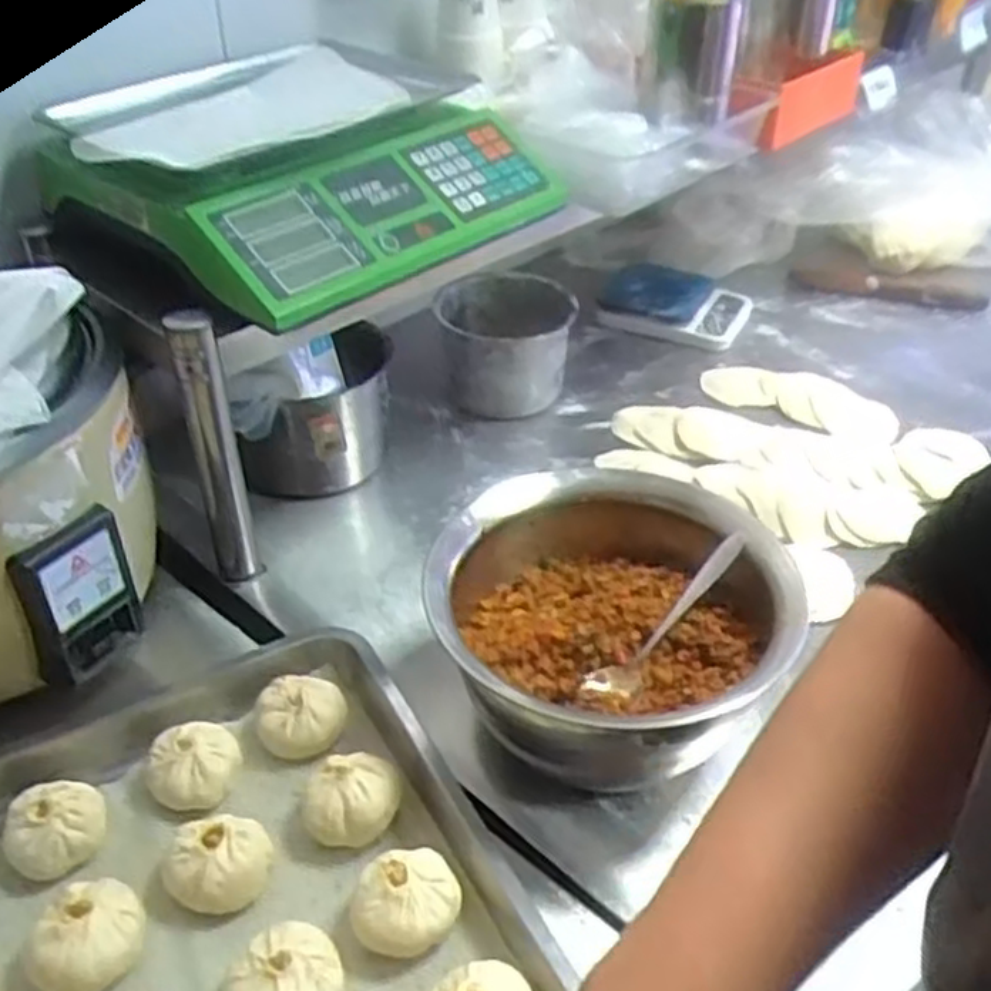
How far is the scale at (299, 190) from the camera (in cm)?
89.8
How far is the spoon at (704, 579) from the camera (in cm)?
72.8
